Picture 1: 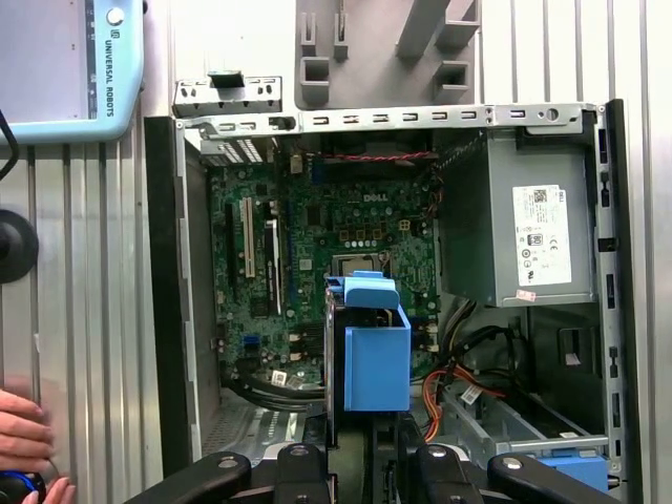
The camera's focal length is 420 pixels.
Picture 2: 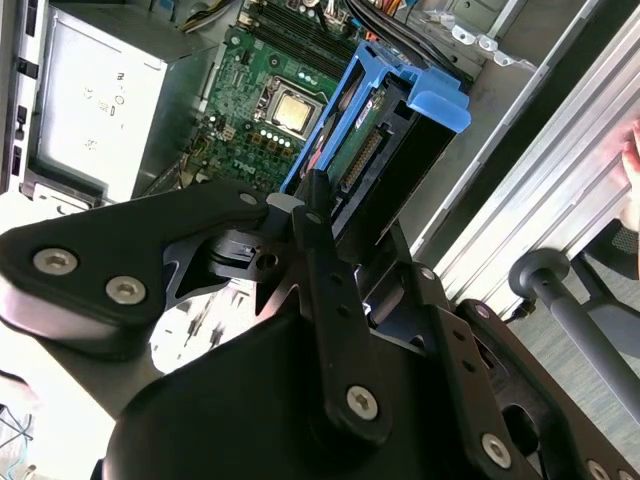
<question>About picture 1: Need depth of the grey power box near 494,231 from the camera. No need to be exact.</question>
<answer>In camera coordinates, the grey power box near 494,231 has a depth of 32 cm.</answer>
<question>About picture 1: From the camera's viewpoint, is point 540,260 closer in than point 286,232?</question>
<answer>Yep.</answer>
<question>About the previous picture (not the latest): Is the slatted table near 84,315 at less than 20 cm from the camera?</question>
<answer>Nope.</answer>
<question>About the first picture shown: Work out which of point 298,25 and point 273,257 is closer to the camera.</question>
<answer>From the camera's viewpoint, the closer of point 298,25 and point 273,257 is point 273,257.</answer>
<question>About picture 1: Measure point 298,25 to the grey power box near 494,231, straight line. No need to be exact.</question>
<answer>Going straight from point 298,25 to the grey power box near 494,231 covers 33 cm.</answer>
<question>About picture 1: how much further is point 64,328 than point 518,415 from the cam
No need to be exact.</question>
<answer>Along the optical axis, point 64,328 is offset behind point 518,415 by 8 cm.</answer>
